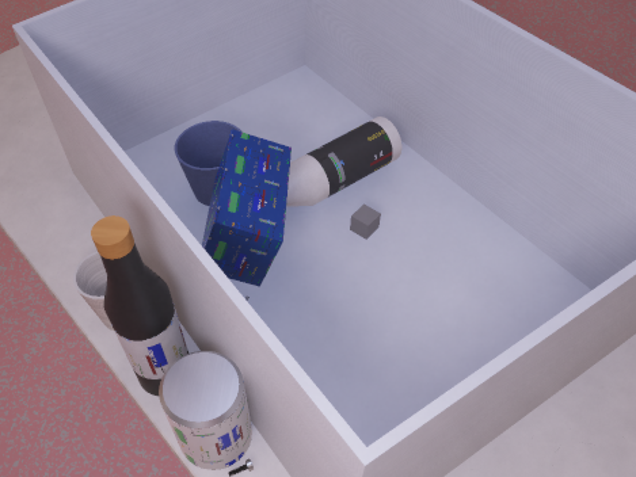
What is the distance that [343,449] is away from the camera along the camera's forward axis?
37.6 cm

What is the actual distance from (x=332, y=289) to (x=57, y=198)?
394mm

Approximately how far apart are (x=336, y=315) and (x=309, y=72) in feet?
1.452

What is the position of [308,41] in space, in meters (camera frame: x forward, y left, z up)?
(0.941, 0.017, 0.289)

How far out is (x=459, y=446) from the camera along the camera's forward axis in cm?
50.6

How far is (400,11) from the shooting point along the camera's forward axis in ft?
2.481

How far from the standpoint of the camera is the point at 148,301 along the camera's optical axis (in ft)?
1.652

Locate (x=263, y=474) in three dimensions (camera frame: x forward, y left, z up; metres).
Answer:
(0.564, 0.051, -0.227)

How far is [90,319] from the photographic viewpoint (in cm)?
67.3

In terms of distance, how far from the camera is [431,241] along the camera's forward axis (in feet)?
2.468

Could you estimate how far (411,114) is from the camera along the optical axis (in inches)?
32.47

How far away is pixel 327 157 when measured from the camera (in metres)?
0.758

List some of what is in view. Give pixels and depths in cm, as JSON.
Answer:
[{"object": "block", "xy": [365, 221], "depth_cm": 73.8}, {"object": "box", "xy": [248, 208], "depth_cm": 60.0}, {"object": "bottle", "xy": [342, 161], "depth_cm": 76.2}]

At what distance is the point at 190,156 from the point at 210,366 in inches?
13.73
